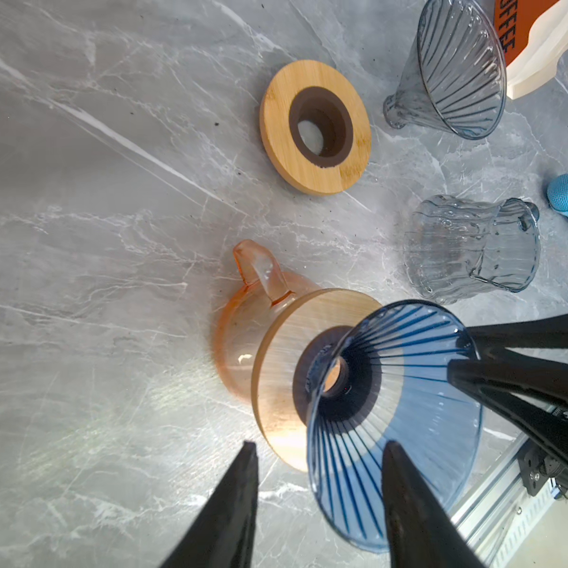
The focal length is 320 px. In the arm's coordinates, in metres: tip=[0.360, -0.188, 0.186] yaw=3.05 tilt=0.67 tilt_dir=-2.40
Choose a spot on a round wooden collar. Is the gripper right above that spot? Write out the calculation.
Round wooden collar: at (310, 93)
Spot straight below the gripper: (249, 389)
Error right in the picture ≈ 0.070 m
Error up in the picture ≈ 0.191 m
Picture right, in the arm's axes = (cos(yaw), sin(yaw)) = (cos(3.05), sin(3.05)) = (-0.996, 0.091)
Picture up, in the arm's axes = (-sin(yaw), cos(yaw)) = (-0.091, -0.996)
Move = error right · picture right + error up · picture up = 0.070 · (-0.996, 0.091) + 0.191 · (-0.091, -0.996) = (-0.087, -0.184) m
New position = tip + move = (0.360, -0.188) + (-0.087, -0.184) = (0.273, -0.372) m
Length of the move = √((-0.087)² + (-0.184)²) = 0.204 m
Lined up (within 0.02 m)? 0.204 ≥ 0.02, so no
